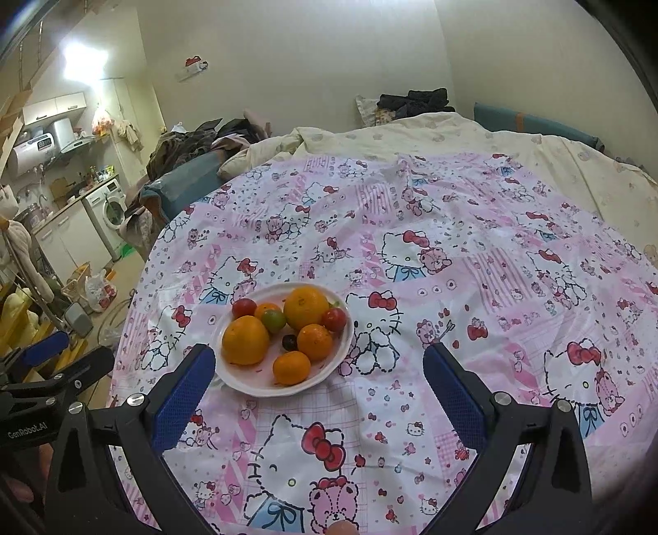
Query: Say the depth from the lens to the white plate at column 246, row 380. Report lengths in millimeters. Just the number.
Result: 289
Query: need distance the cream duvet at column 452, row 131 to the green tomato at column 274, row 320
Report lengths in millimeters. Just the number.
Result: 1175
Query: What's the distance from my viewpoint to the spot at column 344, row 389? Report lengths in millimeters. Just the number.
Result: 256
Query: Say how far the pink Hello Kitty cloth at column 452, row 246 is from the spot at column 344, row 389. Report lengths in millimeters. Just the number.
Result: 284
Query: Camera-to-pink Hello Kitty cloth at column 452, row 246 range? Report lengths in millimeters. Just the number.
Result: 376
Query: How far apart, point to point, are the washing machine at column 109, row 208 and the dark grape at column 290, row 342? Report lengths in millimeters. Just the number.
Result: 2900
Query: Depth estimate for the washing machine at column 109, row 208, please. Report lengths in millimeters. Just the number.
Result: 1987
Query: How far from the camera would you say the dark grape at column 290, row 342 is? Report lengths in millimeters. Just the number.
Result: 322
